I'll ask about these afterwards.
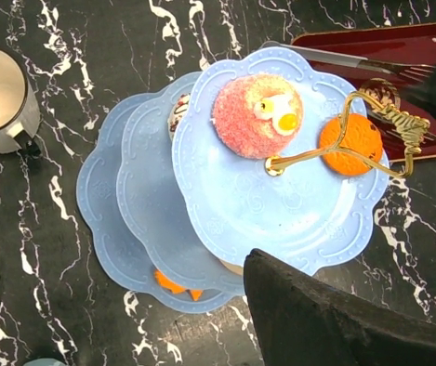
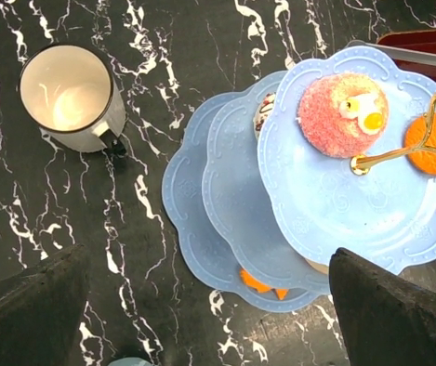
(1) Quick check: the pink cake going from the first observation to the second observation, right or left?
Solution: right
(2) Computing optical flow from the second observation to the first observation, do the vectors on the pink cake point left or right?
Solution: left
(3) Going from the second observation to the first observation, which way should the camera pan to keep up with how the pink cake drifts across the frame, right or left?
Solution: left
